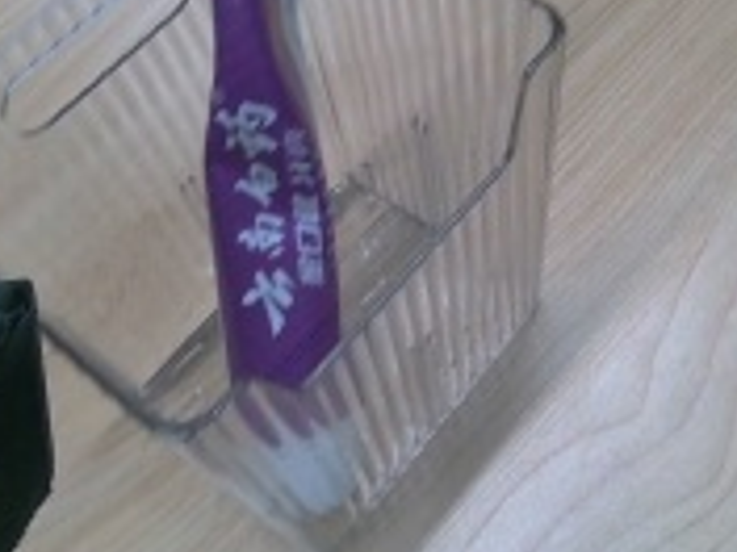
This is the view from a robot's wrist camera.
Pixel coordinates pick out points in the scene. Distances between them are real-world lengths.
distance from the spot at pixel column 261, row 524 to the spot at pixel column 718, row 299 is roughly 0.140 m
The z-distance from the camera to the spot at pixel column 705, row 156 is 0.280 m.
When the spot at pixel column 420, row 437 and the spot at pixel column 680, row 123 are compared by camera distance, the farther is the spot at pixel column 680, row 123.
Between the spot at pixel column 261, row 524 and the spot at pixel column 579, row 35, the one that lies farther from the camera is the spot at pixel column 579, row 35.
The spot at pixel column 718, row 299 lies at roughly 0.254 m from the camera.
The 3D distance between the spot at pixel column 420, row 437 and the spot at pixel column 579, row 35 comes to 0.160 m.
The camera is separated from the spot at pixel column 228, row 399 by 0.159 m.
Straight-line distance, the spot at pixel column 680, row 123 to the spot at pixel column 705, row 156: 0.015 m.
